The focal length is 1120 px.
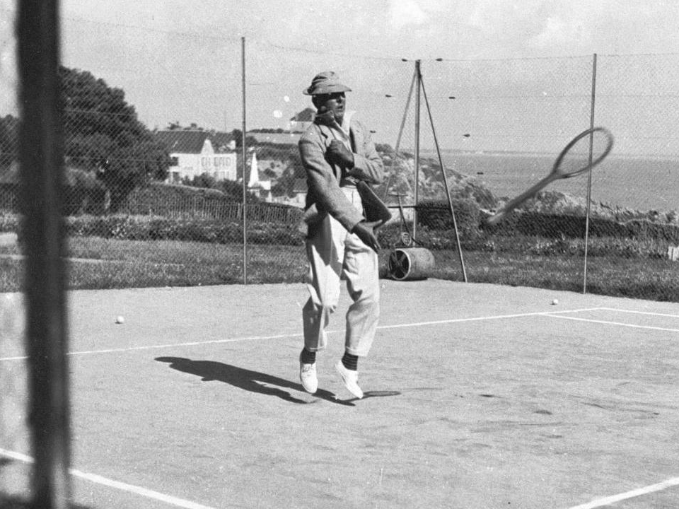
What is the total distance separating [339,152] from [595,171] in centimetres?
861

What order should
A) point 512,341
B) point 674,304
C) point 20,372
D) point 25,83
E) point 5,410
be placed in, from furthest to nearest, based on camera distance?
point 674,304 → point 512,341 → point 20,372 → point 5,410 → point 25,83

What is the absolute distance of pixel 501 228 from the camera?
1835 centimetres

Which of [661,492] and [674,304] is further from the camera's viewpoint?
[674,304]

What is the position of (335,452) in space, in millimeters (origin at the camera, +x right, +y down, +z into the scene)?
(-20, 1042, 5898)

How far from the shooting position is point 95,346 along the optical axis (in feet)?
30.7

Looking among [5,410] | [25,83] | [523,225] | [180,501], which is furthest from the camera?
[523,225]

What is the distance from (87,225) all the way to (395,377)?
8.12 m

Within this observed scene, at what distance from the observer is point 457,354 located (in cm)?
932

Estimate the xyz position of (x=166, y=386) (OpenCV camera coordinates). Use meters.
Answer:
(-1.17, 0.90, 7.64)

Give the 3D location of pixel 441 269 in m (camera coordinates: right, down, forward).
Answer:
(1.51, 0.22, 16.48)

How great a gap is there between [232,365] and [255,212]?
25.7 feet

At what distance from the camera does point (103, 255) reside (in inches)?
618

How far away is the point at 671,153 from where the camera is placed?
48.0ft

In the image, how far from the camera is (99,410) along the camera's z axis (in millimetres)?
6787

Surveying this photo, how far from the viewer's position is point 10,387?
24.7 ft

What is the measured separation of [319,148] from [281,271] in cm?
877

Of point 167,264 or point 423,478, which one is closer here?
point 423,478

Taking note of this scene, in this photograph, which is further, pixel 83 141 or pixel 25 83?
pixel 83 141

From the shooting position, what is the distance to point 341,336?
10450 millimetres

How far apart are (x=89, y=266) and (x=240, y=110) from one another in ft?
9.77

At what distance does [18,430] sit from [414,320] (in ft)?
19.4

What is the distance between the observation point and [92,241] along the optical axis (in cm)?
1536
